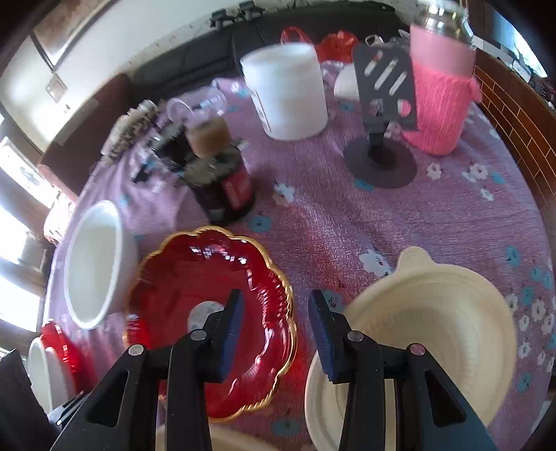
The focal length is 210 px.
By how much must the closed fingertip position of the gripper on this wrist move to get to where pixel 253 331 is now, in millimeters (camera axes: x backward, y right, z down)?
(-29, -18, 36)

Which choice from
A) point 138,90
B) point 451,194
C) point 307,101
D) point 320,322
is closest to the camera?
point 320,322

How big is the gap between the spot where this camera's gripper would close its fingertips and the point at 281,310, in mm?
17

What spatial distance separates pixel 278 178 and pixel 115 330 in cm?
26.6

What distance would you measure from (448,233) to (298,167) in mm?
165

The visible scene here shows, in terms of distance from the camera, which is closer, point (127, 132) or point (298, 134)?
point (298, 134)

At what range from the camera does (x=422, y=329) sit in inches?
4.80

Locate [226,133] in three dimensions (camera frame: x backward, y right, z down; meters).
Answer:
(-0.152, -0.039, -0.085)

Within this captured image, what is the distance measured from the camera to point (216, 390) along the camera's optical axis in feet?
0.45

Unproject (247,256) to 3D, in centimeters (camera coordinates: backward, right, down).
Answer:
(-16.9, -2.2, 1.3)

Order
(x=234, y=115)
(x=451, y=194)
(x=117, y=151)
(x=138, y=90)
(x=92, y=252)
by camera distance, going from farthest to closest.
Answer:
1. (x=138, y=90)
2. (x=117, y=151)
3. (x=234, y=115)
4. (x=92, y=252)
5. (x=451, y=194)

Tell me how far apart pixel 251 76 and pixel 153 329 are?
0.27 m

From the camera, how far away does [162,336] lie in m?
0.17

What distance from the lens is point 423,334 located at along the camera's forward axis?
121mm

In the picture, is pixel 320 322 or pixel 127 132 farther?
pixel 127 132

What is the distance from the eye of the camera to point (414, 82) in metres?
0.12

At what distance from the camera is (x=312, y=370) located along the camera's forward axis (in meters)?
0.10

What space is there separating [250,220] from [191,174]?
7.0 cm

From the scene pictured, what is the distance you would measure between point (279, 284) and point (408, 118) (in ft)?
0.61

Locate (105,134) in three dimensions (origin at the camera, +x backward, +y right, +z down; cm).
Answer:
(-99.6, -117.9, -73.3)

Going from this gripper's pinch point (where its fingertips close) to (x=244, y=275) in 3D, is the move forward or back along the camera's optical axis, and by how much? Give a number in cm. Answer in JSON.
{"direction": "forward", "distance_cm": 4.6}

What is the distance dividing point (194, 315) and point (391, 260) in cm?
17.7

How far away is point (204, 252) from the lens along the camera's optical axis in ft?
0.61

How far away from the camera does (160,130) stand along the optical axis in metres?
0.24

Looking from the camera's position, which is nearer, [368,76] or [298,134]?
[368,76]

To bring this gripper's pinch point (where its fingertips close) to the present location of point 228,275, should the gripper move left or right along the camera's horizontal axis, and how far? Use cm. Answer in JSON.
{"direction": "left", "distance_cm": 4.2}

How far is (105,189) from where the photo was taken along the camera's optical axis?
1.104 feet
